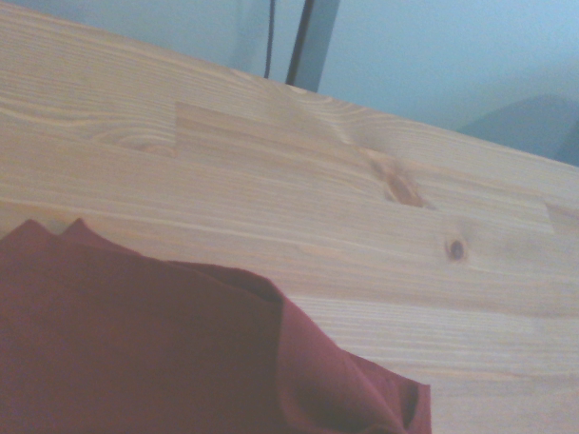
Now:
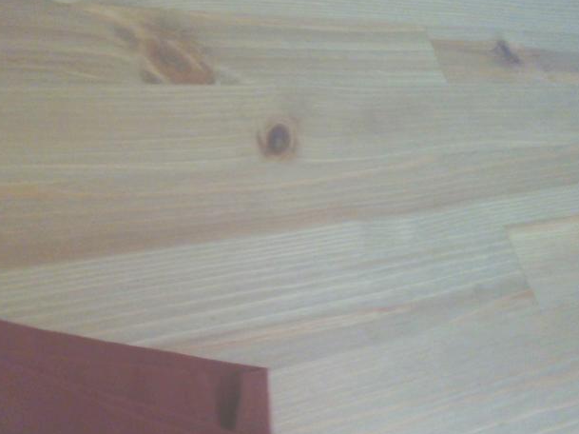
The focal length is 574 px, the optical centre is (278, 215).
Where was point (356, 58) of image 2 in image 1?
[501, 206]
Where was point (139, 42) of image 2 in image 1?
[383, 174]
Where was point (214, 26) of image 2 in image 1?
[422, 170]
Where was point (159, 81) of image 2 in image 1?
[393, 200]
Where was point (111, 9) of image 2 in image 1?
[369, 151]
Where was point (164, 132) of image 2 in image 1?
[396, 233]
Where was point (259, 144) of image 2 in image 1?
[446, 250]
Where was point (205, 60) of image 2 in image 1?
[417, 191]
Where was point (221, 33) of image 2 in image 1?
[425, 176]
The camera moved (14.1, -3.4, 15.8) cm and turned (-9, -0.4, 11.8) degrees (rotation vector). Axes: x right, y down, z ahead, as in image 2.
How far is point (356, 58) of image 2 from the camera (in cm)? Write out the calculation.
Same point in image 1: (501, 206)
Lens distortion: small
With the camera's turn undone = (501, 206) rotated by (9, 0.4, -11.8) degrees = (494, 68)
Shift in x = 494 - 356 = 138 px
Pixels from centre = 494 - 278 = 216 px
Depth = (focal length × move right - pixels from centre × move ahead) / shift = (574 × 14.1 - 216 × 15.8) / 138 = (8093.4 - 3412.8) / 138 = 4680.6 / 138 = 33.9 cm
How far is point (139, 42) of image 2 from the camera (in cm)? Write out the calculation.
Same point in image 1: (383, 174)
Lens distortion: small
With the camera's turn undone = (383, 174) rotated by (9, 0.4, -11.8) degrees = (370, 60)
Shift in x = 370 - 139 = 231 px
Pixels from centre = 370 - 278 = 92 px
Depth = (focal length × move right - pixels from centre × move ahead) / shift = (574 × 14.1 - 92 × 15.8) / 231 = (8093.4 - 1453.6) / 231 = 6639.8 / 231 = 28.7 cm
